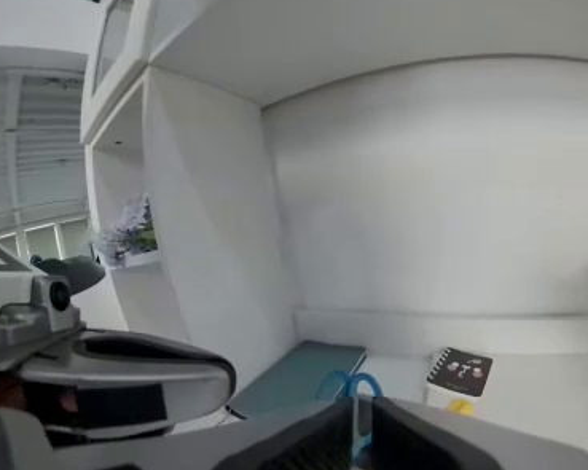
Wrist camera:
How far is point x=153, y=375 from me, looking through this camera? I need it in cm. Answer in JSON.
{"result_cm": 9.8}
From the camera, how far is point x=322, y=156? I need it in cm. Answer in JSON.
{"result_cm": 44.4}
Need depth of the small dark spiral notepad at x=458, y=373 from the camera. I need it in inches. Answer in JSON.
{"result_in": 9.9}
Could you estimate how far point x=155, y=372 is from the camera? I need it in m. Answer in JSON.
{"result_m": 0.101}
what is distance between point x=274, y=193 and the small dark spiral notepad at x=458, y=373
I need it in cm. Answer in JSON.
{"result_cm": 46.1}
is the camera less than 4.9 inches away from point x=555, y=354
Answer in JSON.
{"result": false}
